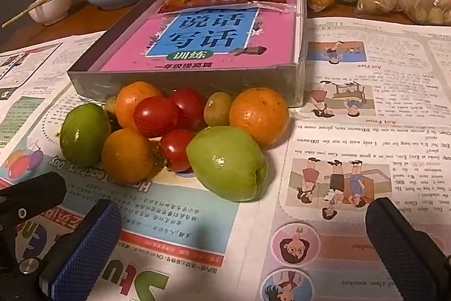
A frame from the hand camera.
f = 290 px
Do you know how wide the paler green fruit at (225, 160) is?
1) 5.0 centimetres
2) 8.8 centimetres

1

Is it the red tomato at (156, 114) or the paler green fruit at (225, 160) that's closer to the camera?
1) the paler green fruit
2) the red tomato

1

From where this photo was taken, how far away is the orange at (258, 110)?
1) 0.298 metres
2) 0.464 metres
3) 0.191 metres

3

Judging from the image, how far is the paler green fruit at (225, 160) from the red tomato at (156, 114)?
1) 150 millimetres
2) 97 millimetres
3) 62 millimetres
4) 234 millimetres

3

